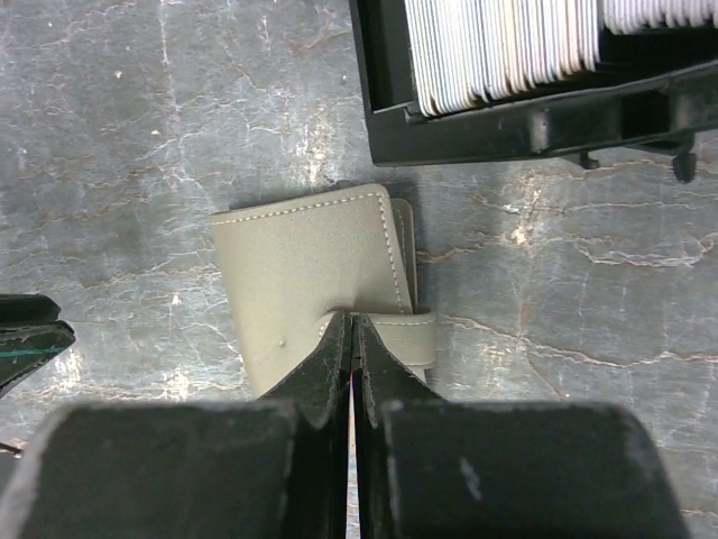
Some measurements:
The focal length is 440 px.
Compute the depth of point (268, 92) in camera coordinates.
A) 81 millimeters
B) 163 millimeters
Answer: B
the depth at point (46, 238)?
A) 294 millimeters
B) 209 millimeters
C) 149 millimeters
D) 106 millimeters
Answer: B
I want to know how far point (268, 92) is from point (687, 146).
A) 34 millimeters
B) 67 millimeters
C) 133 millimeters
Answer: C
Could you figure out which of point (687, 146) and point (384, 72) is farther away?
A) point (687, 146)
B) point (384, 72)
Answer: B
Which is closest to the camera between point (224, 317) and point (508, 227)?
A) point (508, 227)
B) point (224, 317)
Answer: A
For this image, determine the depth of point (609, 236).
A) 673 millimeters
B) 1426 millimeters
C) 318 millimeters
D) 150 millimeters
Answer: D
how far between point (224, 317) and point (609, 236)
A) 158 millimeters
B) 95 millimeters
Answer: A
